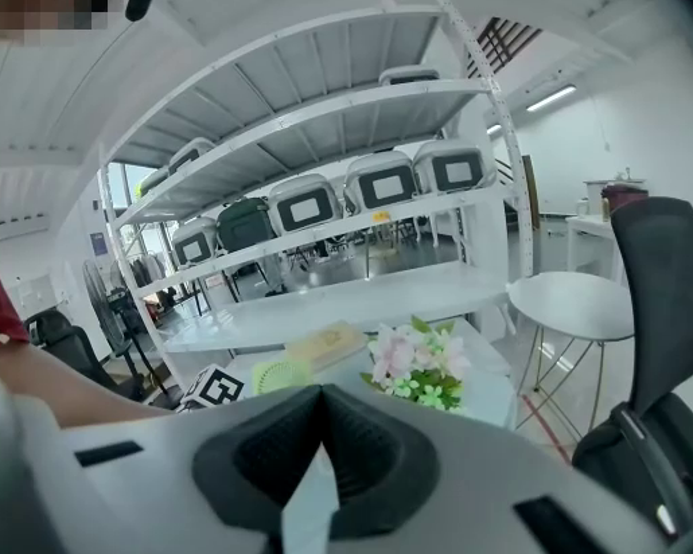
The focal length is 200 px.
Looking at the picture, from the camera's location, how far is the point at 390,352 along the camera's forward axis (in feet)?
0.920

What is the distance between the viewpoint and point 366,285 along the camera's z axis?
1.255 meters

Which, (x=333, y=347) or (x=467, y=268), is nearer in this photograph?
(x=333, y=347)

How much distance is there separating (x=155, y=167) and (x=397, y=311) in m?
1.887

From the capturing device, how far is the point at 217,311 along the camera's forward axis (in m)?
1.380

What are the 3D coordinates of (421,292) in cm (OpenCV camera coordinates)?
(37.1, 7.4, 98.0)

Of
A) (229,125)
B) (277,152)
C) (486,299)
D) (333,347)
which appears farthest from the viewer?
(229,125)

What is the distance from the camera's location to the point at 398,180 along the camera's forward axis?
0.834 m

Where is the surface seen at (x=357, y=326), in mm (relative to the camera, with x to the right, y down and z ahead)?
(46, 201, 818)

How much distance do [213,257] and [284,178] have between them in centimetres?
71.6

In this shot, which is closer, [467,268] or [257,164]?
[257,164]

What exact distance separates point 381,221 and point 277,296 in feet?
3.251

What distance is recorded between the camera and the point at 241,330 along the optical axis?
0.954 m

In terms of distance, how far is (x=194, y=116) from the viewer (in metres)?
0.782

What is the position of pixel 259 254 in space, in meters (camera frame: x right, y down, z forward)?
(-0.337, -0.089, 0.738)

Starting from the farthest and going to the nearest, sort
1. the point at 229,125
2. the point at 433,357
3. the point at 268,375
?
the point at 229,125
the point at 268,375
the point at 433,357

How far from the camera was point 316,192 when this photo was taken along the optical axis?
2.873 ft

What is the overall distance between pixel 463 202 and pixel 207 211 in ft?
5.462

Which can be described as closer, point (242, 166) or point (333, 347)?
point (333, 347)

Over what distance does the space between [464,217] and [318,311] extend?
1.107 meters

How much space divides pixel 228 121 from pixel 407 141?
114.3cm

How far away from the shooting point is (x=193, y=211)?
124.3cm

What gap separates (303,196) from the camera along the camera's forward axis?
0.873 m
